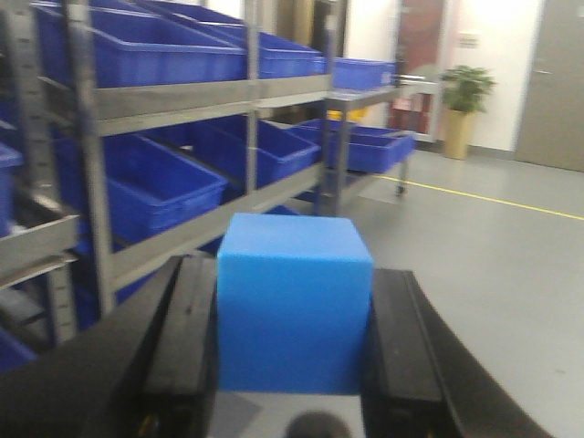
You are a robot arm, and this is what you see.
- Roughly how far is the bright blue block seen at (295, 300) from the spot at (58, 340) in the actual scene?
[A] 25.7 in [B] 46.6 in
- [B]
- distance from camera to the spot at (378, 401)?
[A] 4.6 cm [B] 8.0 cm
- [B]
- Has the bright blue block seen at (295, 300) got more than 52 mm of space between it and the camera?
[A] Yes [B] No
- [A]
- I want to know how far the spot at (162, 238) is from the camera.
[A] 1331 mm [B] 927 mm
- [A]
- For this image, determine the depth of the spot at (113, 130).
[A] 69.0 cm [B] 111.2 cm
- [B]
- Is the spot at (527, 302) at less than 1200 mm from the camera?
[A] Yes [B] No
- [B]
